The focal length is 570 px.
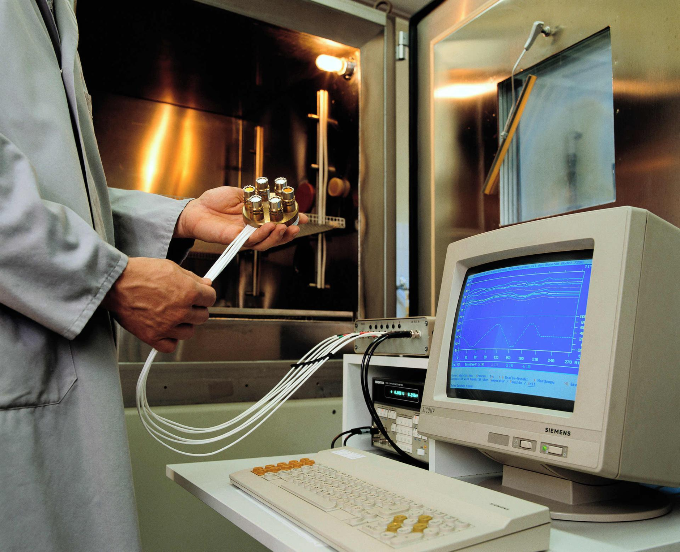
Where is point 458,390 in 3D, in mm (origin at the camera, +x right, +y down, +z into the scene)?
(175, 169, 834)

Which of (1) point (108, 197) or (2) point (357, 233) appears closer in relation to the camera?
(1) point (108, 197)

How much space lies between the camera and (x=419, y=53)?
1.96 meters

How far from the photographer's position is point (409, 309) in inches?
73.9

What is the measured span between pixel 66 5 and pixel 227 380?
2.82 feet

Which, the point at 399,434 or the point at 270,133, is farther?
the point at 270,133

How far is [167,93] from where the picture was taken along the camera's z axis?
223 cm

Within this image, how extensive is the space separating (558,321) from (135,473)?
948 mm

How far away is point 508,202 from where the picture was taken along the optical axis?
1.61 m

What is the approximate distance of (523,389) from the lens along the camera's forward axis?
0.73 m

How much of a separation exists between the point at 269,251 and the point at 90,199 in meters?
1.39

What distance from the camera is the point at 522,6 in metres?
1.58

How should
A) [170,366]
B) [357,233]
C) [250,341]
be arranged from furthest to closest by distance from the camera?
[357,233] > [250,341] > [170,366]

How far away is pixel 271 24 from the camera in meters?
1.73

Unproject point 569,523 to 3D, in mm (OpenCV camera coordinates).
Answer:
(271, 292, 667)

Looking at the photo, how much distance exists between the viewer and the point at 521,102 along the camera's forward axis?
1.54 metres

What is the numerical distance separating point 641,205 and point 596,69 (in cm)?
38

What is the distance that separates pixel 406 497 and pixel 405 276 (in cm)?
128

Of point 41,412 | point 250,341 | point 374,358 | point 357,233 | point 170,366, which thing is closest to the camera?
point 41,412

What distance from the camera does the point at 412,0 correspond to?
6.22 ft

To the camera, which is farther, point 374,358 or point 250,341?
point 250,341

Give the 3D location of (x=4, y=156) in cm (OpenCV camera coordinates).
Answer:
(-37, -13, 62)

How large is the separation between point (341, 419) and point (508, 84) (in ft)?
3.51
